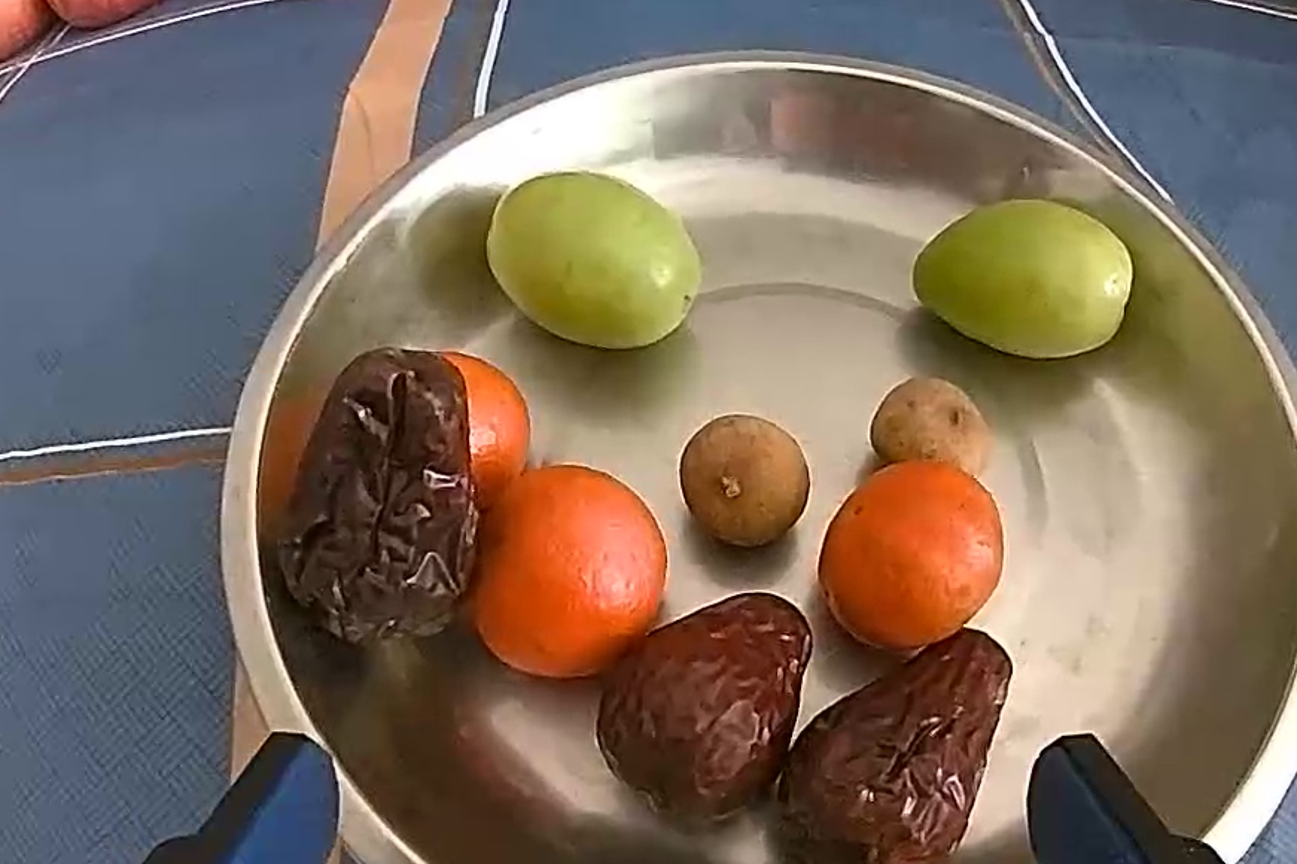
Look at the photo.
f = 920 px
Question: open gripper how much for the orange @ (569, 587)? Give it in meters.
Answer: 0.033 m

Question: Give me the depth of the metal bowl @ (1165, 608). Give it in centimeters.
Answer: 17.7 cm

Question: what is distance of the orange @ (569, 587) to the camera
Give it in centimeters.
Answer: 15.5 cm

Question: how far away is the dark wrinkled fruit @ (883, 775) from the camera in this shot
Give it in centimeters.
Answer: 13.7 cm

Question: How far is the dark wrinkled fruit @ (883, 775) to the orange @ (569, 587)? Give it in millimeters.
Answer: 61 mm

